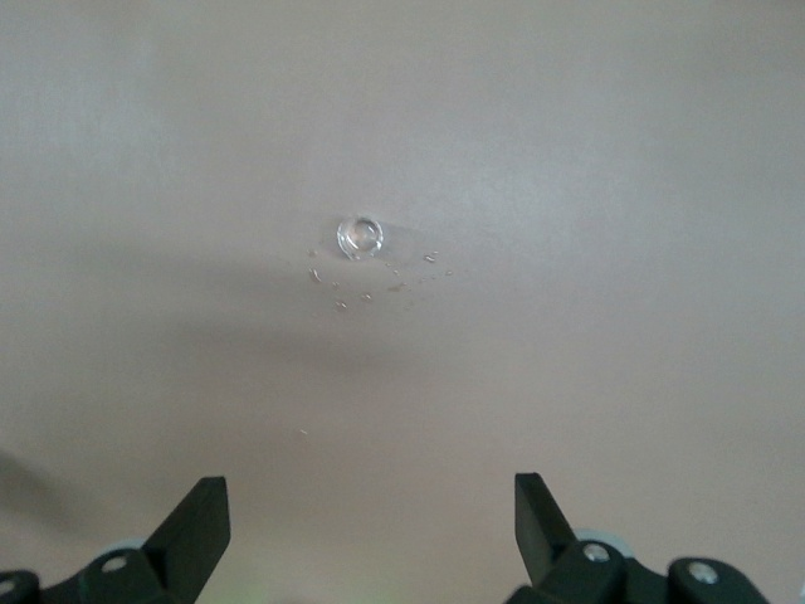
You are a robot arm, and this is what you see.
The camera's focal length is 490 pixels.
Operator: The cup: how wide in cm? Roughly is fine.
Robot: 6
Operator: depth of the cup
Answer in cm. Roughly is fine.
Robot: 61
